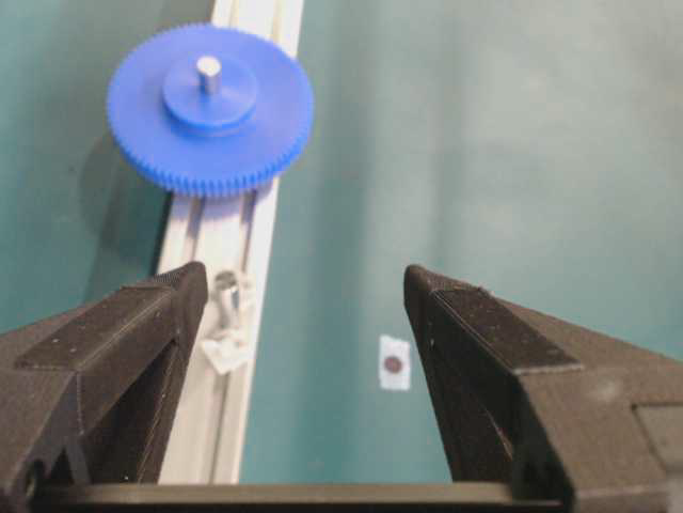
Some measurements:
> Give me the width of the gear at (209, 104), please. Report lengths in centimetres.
Around 11.7 centimetres across.
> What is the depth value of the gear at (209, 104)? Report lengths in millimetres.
383 millimetres.
